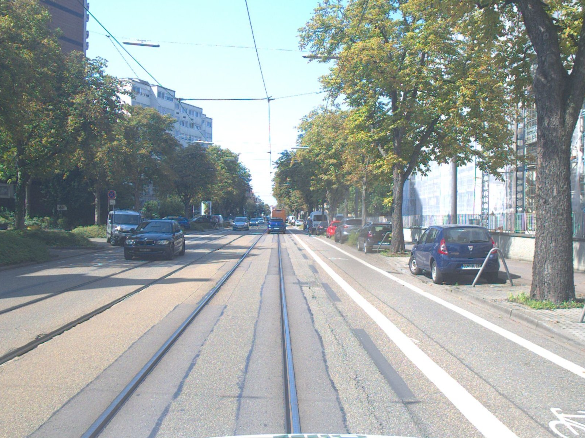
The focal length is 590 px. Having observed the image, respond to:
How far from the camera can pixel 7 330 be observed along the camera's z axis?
8063 millimetres

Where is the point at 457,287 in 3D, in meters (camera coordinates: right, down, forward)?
(3.89, 1.54, 13.89)

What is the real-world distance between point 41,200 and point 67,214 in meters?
6.34

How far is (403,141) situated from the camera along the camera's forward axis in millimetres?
24223

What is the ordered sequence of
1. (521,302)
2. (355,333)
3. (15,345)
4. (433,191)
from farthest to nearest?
(433,191), (521,302), (355,333), (15,345)

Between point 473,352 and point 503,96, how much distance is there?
1580 cm

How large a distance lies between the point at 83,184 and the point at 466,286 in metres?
41.6

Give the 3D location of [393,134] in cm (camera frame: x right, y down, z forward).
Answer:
(423, -336, 2471)

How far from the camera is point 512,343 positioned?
7.98 m

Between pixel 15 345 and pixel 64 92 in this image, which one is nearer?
pixel 15 345

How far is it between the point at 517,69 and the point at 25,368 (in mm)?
11384

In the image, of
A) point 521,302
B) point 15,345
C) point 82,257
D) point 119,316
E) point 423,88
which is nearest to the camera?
point 15,345

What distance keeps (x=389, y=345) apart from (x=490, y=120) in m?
20.9

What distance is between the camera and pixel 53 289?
12753 mm

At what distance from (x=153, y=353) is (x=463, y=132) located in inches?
704

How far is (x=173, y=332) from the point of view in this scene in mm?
8042

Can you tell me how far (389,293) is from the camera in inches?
527

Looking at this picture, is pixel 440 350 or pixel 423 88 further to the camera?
pixel 423 88

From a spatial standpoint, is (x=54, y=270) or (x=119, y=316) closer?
(x=119, y=316)

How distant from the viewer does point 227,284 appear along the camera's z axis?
14.2 m

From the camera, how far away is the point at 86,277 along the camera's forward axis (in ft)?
51.3

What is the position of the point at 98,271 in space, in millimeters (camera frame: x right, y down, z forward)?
(-5790, 1481, 17556)

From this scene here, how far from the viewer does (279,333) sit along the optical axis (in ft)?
26.5
